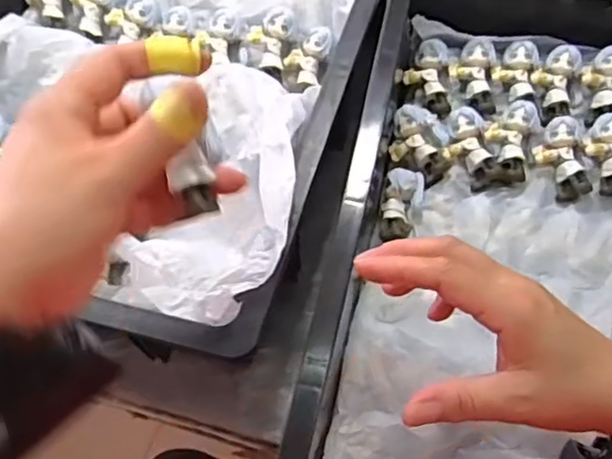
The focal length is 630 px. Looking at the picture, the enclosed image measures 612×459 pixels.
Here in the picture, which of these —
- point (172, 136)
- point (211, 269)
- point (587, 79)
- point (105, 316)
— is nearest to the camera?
point (172, 136)

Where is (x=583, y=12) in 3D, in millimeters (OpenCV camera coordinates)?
(233, -177, 549)

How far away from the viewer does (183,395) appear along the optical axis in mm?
455

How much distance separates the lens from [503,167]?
496 millimetres

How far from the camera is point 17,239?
24.0 cm

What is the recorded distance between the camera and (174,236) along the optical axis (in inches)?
18.62

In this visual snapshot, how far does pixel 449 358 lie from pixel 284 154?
175 millimetres

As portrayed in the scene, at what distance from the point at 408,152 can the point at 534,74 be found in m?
0.12

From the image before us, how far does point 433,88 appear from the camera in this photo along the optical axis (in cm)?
53.6

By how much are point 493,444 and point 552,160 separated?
22.4 cm

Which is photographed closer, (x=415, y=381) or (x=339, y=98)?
(x=415, y=381)

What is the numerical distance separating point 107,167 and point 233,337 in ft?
0.51

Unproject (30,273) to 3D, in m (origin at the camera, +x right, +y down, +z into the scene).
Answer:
(-0.102, 0.018, 0.241)

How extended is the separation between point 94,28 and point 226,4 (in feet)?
0.37

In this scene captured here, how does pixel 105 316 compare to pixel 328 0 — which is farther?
pixel 328 0

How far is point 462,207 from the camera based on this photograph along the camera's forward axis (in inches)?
19.32

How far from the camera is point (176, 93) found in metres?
0.27

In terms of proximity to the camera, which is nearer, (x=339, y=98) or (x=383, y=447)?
(x=383, y=447)

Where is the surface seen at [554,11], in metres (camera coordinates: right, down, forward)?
(0.211, -0.179, 0.555)

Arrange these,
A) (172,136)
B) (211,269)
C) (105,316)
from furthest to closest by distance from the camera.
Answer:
(211,269)
(105,316)
(172,136)

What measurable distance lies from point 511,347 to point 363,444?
5.81 inches

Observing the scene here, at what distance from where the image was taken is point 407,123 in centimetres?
50.7

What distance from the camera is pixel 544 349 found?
0.931ft
